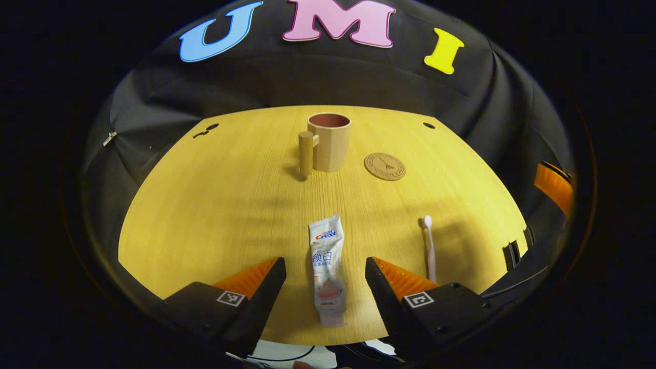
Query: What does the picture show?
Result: A fisheye view shows a gripper over a wooden table with a mug, a round coaster, a toothpaste tube and a toothbrush, with colorful letters on a dark backdrop behind.
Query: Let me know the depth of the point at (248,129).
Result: 42.0 centimeters
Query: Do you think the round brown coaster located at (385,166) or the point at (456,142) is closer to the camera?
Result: the round brown coaster located at (385,166)
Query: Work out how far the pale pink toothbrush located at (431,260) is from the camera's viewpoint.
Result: 18.3 centimeters
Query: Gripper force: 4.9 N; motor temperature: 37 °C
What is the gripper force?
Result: 4.9 N
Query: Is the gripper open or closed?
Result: The gripper is open.
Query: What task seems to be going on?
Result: Probably picking up the toothpaste tube
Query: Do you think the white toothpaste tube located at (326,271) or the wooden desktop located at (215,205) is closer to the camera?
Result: the white toothpaste tube
